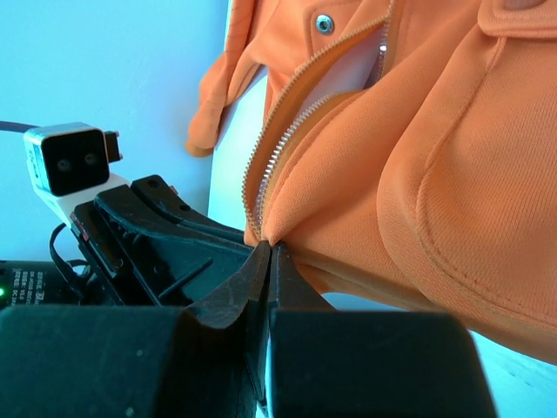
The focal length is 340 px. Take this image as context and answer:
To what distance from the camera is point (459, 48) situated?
145 millimetres

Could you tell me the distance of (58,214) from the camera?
0.23 metres

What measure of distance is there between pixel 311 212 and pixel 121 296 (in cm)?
14.8

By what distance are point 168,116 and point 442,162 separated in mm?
642

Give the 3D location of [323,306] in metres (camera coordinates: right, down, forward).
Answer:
(0.009, 0.023, 0.078)

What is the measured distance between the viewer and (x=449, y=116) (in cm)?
13.4

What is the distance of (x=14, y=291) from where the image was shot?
0.23 m

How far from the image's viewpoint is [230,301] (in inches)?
3.24

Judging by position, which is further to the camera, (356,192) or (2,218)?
(2,218)

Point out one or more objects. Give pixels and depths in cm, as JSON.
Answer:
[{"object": "zipper teeth", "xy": [271, 166], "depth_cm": 15.6}]

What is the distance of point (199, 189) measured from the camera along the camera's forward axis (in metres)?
0.73

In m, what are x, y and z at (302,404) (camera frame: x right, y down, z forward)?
(0.001, 0.017, 0.029)

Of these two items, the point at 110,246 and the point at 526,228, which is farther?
the point at 110,246

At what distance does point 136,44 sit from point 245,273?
67.2cm

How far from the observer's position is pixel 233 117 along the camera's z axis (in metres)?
0.59

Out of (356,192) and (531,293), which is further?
(356,192)

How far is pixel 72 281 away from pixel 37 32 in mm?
535

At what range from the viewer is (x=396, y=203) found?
0.13m
